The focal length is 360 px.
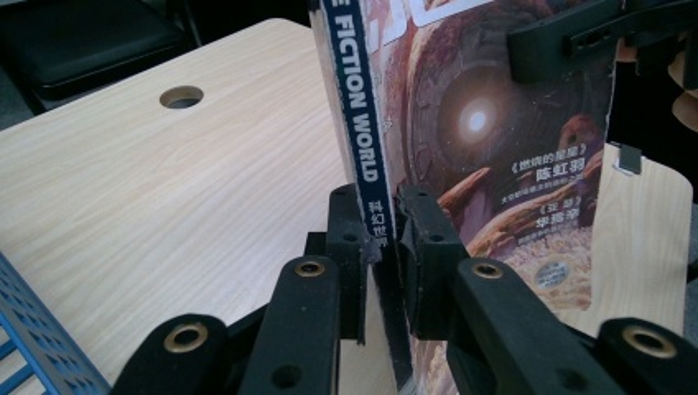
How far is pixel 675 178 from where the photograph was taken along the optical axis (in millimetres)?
369

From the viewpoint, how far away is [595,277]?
28.5 cm

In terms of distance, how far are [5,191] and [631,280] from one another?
0.53 m

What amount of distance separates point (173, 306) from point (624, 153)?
1.533 feet

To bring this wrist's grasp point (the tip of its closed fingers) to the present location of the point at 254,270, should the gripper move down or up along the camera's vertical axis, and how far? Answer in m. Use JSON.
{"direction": "down", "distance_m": 0.049}

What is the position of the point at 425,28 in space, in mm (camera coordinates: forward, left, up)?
(134, -29, 64)

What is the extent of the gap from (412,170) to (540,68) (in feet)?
0.22

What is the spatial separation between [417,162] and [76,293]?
26.1cm

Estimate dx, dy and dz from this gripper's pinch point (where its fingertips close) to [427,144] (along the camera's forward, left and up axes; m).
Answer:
(0.034, -0.023, 0.030)

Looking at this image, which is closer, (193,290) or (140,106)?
(193,290)

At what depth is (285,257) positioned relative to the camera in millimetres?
284

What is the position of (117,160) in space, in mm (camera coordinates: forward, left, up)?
(346, 225, 36)

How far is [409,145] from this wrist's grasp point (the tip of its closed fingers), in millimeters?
40

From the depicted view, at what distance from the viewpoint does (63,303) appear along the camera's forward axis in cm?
24.9

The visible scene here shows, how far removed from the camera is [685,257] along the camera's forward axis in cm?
30.2

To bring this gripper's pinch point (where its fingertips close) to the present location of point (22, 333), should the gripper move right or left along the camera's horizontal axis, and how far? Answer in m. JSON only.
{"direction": "left", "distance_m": 0.155}

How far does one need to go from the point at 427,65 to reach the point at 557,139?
81 millimetres

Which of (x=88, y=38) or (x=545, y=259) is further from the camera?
(x=88, y=38)

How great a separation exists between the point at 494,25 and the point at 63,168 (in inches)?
15.03

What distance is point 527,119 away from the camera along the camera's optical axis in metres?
0.17

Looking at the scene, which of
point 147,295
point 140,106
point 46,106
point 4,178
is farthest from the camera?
point 46,106

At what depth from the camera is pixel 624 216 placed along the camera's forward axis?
0.33 m

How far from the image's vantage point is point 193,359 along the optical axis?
0.06 metres

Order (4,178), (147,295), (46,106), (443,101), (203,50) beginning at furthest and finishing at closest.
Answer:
(46,106)
(203,50)
(4,178)
(147,295)
(443,101)

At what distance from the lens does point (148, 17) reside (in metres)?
0.99

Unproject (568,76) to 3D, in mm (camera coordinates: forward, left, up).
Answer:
(159, -98, 54)

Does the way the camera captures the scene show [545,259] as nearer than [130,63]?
Yes
